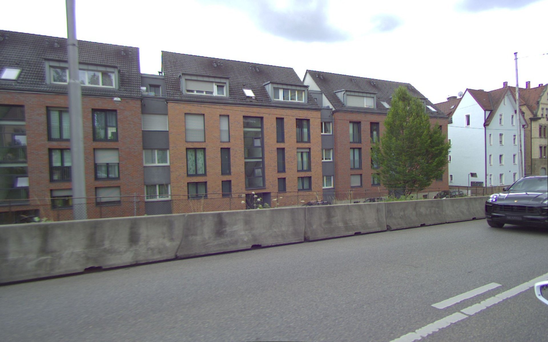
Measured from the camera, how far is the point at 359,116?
30741mm

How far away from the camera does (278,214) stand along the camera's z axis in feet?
22.1

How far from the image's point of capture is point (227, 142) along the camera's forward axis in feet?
80.5

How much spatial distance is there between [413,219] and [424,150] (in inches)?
372

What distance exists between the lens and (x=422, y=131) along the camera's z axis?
1518cm

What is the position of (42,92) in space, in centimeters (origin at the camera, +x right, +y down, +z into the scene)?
(-1591, -525, 1911)

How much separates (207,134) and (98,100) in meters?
8.11

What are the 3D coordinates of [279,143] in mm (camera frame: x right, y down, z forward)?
(309, -2702, 26638)

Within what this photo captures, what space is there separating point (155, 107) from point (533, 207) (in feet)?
76.7

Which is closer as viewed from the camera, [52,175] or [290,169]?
[52,175]

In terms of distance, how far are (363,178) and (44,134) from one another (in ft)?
93.0

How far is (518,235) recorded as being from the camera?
711cm

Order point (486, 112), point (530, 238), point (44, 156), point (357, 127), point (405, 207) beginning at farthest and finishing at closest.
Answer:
point (486, 112), point (357, 127), point (44, 156), point (405, 207), point (530, 238)

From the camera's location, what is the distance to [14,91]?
18567 millimetres

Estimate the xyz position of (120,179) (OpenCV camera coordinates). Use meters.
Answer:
(-11.71, 0.49, 21.19)

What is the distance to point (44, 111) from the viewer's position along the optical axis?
1935cm

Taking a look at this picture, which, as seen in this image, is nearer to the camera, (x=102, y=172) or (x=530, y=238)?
(x=530, y=238)

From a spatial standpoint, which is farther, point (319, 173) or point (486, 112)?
point (486, 112)

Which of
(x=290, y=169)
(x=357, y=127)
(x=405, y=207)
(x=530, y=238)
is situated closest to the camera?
(x=530, y=238)

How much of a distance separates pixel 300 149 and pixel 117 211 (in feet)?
54.7

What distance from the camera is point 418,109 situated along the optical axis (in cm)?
1624

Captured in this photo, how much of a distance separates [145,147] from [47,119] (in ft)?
21.1

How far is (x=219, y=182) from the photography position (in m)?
24.3
